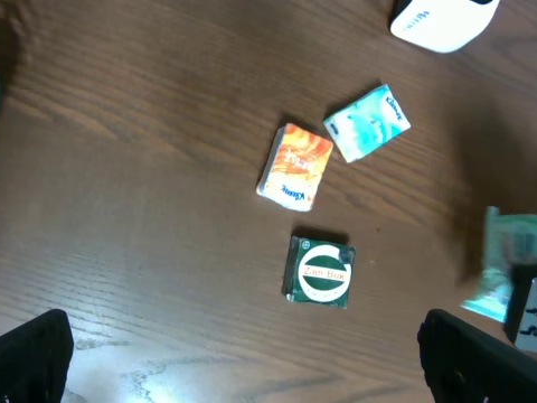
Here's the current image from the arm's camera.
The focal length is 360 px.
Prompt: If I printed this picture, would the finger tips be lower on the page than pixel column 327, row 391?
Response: Nope.

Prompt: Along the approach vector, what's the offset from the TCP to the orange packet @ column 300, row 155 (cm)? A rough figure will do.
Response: Roughly 26 centimetres.

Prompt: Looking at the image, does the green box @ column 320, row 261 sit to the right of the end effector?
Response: Yep.

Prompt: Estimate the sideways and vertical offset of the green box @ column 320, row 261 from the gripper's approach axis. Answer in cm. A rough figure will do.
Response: Right: 8 centimetres, then down: 14 centimetres.

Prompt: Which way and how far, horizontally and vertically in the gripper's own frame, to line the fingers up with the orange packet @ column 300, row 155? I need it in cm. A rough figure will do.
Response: Right: 6 centimetres, then down: 4 centimetres.

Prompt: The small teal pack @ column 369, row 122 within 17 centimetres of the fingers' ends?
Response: Nope.

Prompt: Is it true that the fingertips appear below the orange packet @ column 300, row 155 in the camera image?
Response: Yep.

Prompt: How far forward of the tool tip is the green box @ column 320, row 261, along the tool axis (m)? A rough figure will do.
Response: Roughly 0.23 metres.

